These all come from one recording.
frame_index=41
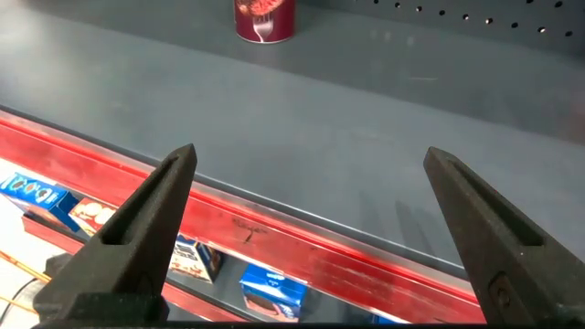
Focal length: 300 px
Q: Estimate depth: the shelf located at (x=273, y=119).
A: 236 millimeters
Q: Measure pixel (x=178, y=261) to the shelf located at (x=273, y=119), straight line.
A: 369 millimeters
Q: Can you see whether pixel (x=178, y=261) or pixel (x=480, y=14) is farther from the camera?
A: Pixel (x=178, y=261)
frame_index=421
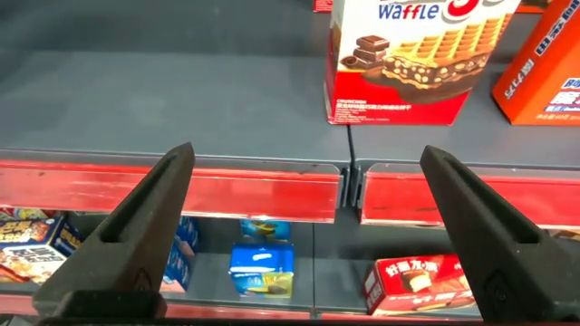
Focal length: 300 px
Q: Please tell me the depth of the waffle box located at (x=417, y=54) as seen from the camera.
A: 177 millimeters
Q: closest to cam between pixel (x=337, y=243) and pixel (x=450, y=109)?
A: Pixel (x=450, y=109)
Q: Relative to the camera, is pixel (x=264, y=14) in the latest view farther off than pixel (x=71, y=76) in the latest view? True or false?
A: True
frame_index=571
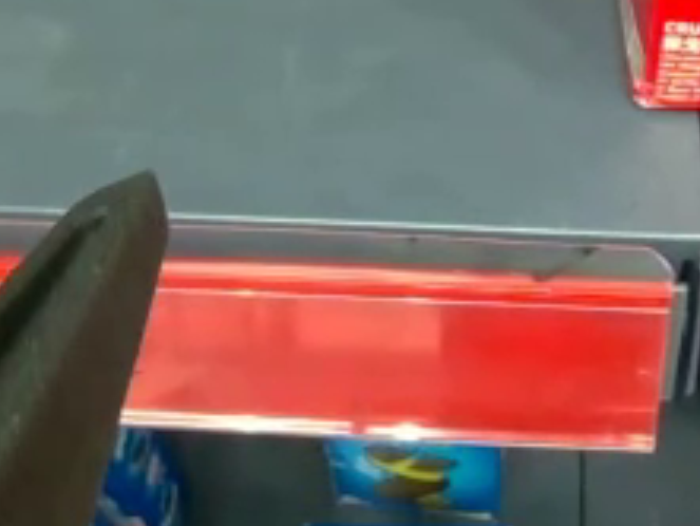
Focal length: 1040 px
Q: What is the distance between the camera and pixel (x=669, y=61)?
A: 208 millimeters
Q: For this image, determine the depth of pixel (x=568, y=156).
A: 215 millimeters
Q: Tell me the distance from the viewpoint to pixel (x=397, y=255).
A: 206 millimeters
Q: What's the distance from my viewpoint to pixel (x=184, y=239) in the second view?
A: 531 millimeters
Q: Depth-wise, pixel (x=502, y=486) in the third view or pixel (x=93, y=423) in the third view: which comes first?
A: Pixel (x=93, y=423) in the third view
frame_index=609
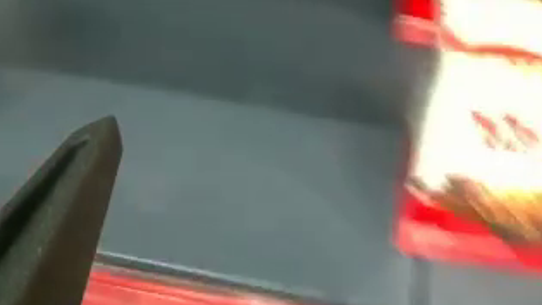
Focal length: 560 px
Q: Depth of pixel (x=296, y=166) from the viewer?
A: 349 millimeters
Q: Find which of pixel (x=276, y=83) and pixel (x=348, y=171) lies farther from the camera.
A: Pixel (x=276, y=83)
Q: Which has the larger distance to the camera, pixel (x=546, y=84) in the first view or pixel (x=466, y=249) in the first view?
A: Pixel (x=546, y=84) in the first view
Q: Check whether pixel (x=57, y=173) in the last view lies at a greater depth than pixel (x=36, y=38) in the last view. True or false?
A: False
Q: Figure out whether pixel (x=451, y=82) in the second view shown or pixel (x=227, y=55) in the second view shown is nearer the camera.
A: Pixel (x=451, y=82) in the second view shown
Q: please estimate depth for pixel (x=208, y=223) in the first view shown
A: 204 millimeters
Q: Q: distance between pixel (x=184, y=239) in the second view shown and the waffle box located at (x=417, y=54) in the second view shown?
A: 485 millimeters
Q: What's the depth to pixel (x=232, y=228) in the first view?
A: 198 millimeters
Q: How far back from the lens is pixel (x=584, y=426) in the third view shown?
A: 212 millimeters
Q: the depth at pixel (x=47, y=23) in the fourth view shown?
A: 442 millimeters
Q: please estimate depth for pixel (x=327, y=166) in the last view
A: 350 millimeters
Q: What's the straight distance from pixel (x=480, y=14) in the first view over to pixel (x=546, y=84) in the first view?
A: 113 millimeters
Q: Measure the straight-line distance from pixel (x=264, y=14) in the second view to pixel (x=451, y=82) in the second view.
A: 238 millimeters
